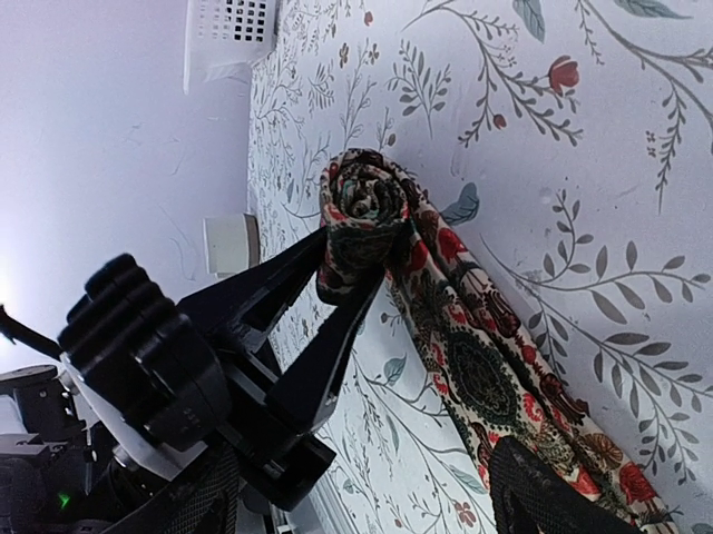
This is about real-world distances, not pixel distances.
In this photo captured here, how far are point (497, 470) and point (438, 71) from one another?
0.485 feet

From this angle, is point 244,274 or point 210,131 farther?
point 210,131

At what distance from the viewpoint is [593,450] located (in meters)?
0.088

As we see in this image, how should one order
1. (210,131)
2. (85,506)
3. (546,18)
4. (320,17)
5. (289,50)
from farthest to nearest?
(210,131) → (289,50) → (320,17) → (85,506) → (546,18)

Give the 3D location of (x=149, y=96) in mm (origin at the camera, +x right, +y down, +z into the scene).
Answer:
(-360, -290, 544)

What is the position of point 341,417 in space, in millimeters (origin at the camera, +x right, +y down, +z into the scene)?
(-14, 127, 297)

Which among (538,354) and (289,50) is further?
(289,50)

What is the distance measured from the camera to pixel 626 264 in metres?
0.083

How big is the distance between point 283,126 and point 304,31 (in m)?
0.107

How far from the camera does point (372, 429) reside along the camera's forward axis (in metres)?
0.243

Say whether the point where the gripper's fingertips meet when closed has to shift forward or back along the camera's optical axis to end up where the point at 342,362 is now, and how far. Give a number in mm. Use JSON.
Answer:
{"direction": "forward", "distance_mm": 77}

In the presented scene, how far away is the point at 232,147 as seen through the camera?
64.7 cm

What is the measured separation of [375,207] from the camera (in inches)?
6.15

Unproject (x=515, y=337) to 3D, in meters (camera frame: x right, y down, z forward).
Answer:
(0.050, 0.023, 0.113)

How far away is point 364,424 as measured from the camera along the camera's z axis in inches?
10.01

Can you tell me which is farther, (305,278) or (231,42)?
(231,42)

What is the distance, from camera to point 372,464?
0.819 feet

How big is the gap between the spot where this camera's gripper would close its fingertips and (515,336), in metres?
0.060

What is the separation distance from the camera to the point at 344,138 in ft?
0.784

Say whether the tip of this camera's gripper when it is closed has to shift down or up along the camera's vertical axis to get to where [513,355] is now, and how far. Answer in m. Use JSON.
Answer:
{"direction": "up", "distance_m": 0.022}

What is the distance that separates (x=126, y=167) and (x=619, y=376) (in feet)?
2.374

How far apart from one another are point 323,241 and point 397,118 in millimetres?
72

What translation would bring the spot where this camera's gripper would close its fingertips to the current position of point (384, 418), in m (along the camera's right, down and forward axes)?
(0.015, 0.044, 0.131)

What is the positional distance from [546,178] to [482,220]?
3.3 cm

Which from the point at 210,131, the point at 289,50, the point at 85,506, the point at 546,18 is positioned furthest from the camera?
the point at 210,131

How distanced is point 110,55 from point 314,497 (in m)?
0.758

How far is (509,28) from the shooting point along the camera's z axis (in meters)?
0.105
